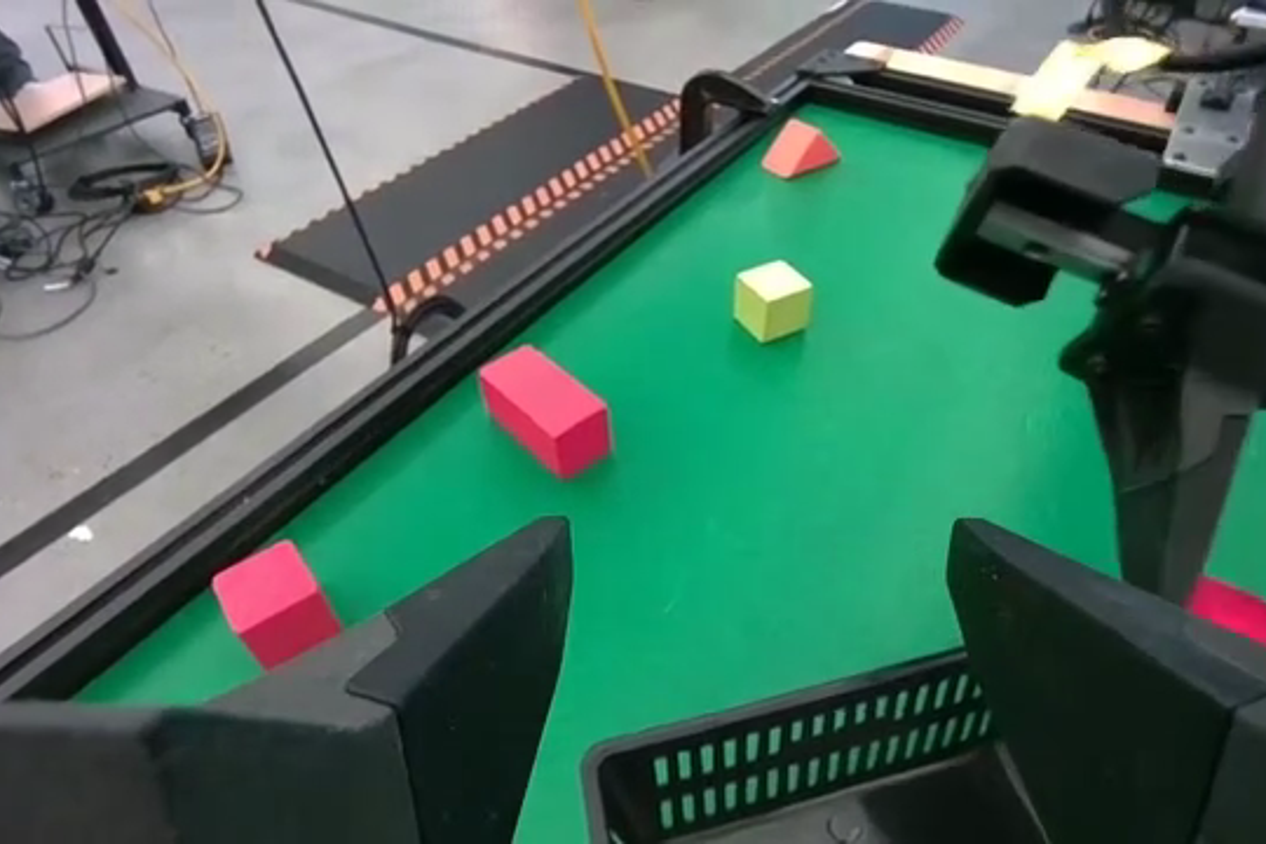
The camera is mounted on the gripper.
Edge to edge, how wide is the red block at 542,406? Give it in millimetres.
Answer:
About 40 mm, judging by the image.
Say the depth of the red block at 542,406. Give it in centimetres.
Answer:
Around 34.5 cm.
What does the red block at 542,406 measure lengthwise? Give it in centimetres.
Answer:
Probably 7.0 cm.
